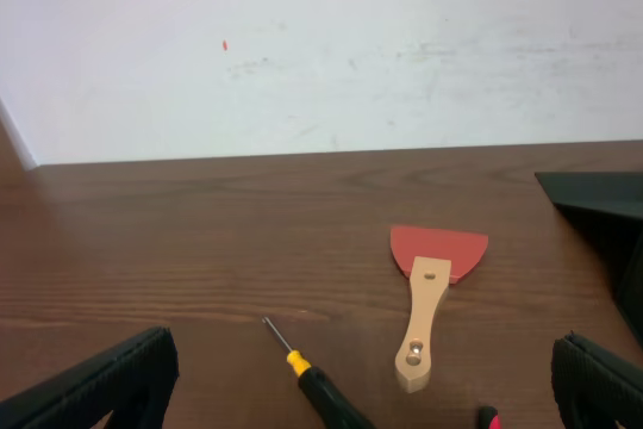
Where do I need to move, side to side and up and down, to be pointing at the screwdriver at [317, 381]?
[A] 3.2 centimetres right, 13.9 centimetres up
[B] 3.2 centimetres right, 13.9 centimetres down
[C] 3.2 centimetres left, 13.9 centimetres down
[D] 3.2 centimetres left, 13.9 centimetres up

[C]

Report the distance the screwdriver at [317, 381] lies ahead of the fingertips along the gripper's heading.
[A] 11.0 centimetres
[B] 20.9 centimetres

[A]

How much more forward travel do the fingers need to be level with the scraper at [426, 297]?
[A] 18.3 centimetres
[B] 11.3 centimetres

[A]

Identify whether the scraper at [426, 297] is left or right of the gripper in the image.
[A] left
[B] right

[B]

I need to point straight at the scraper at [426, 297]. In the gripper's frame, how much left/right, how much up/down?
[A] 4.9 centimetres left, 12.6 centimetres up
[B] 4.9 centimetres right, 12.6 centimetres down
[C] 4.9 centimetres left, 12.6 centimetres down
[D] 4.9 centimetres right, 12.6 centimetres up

[B]

